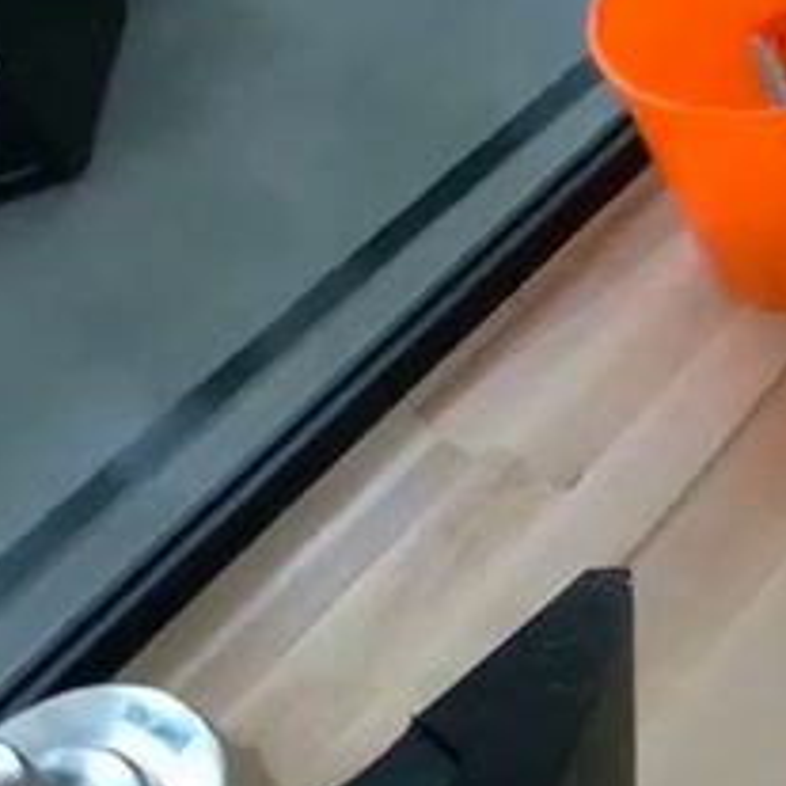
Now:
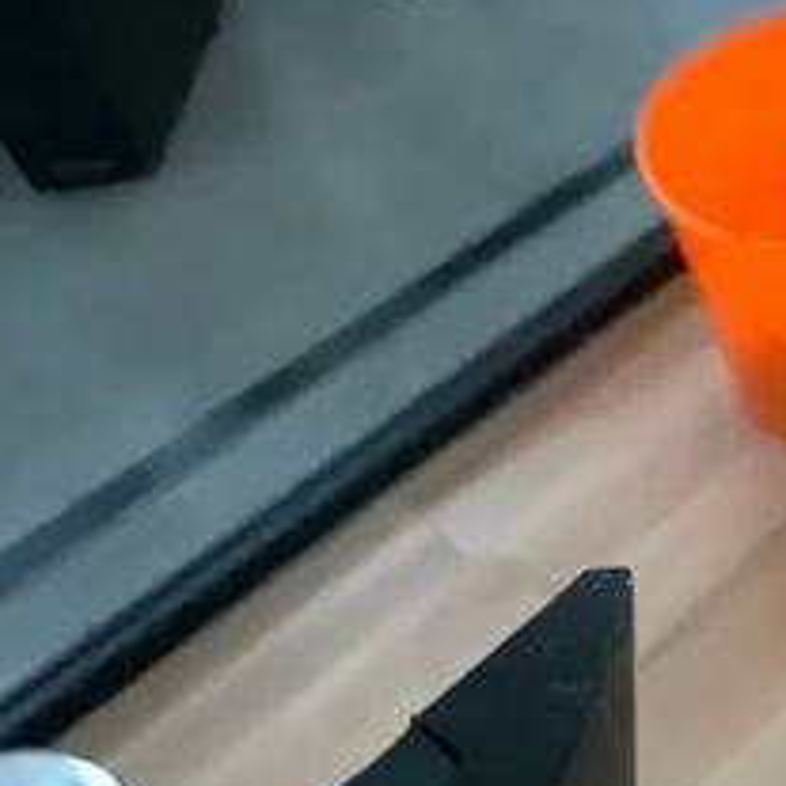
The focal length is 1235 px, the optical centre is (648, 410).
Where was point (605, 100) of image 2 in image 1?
[534, 41]
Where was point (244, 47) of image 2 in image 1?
[156, 35]
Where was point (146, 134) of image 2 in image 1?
[69, 136]
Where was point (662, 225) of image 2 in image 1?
[619, 118]
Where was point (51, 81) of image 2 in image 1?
out of view
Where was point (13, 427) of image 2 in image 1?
out of view
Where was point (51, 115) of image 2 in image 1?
out of view
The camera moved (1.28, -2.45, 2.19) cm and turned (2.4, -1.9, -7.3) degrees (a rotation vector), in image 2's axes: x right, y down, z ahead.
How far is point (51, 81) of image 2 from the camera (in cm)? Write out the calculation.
Match in image 1: out of view, so can't triangulate
Depth by eye ≈ 213.3 cm
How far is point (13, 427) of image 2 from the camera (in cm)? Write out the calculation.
Match in image 1: out of view, so can't triangulate
Depth by eye ≈ 193.0 cm
